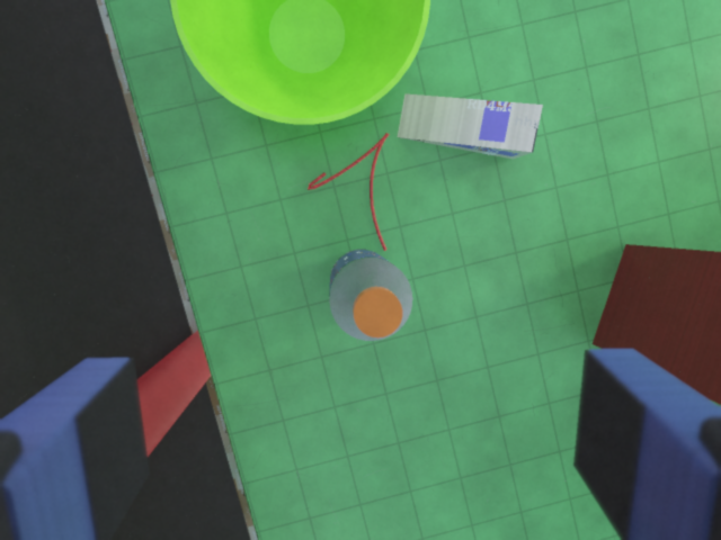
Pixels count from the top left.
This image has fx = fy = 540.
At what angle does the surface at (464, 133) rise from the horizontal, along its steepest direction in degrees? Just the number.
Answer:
25
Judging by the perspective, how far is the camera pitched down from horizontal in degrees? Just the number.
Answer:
84
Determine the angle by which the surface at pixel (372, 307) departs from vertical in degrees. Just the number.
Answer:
90
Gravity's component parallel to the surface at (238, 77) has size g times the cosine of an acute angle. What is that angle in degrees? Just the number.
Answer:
31
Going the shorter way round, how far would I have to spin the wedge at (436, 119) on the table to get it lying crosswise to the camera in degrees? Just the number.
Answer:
10
